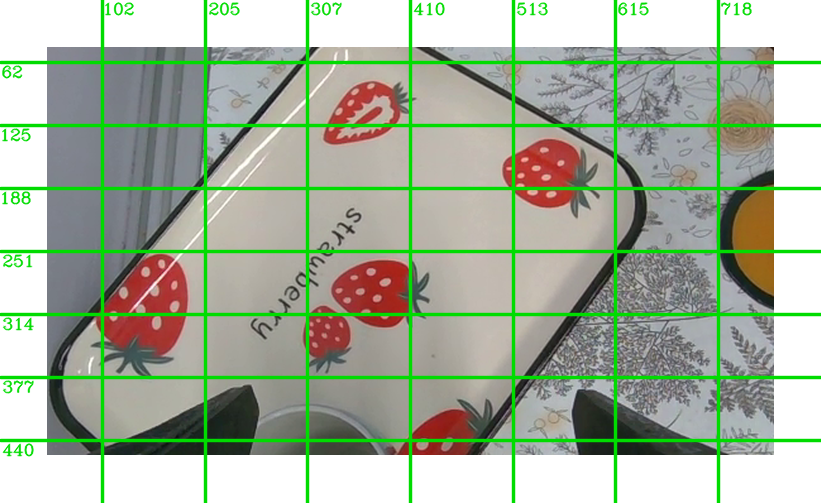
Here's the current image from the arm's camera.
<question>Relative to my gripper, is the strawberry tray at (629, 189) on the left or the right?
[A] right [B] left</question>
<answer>A</answer>
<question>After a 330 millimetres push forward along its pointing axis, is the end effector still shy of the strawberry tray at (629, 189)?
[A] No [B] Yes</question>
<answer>A</answer>
